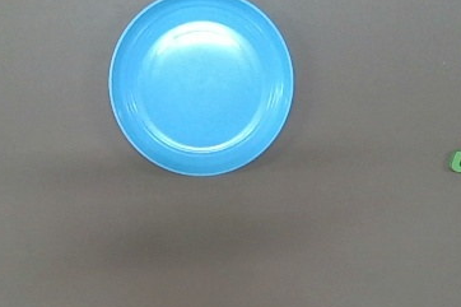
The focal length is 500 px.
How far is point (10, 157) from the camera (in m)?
0.569
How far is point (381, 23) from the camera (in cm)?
53.1
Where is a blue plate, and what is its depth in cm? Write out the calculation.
Location: (201, 70)
Opposite edges: (110, 82), (292, 82)
Size in pixels = 292 - 110 = 182 px
True size ≈ 19.5 cm
Depth = focal length * true size / size in pixels = 500 * 19.5 / 182 = 53.6 cm
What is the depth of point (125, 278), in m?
0.608
